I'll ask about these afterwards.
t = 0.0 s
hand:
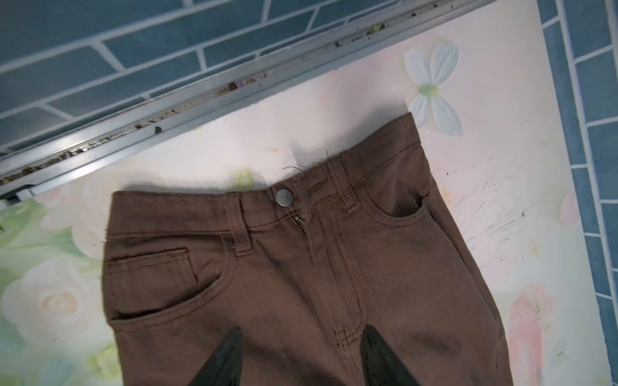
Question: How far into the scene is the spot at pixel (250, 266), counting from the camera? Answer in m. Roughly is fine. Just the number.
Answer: 0.20

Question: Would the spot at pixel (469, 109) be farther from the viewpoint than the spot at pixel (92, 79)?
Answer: yep

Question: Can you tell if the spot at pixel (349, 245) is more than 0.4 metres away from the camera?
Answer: nope

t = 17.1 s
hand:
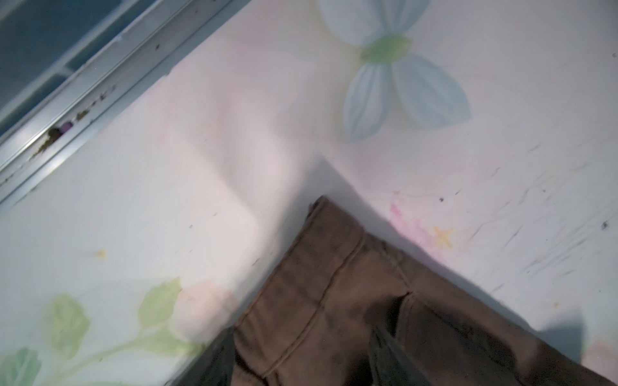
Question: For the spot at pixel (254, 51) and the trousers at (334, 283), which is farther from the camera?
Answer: trousers at (334, 283)

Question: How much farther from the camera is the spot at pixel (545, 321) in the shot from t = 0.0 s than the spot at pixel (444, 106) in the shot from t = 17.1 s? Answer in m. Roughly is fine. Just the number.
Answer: 0.22

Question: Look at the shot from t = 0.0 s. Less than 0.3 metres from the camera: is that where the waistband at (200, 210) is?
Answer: yep

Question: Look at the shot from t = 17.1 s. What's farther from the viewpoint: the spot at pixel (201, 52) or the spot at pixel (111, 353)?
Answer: spot at pixel (111, 353)

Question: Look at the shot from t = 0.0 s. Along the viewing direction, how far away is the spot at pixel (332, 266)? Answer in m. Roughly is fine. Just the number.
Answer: 0.22

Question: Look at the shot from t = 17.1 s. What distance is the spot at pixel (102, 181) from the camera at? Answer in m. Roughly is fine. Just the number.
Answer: 0.12

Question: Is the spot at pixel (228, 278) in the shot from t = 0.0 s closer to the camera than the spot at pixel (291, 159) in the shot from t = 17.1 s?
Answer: nope

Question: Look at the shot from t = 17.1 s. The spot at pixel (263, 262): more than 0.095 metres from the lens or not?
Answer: yep

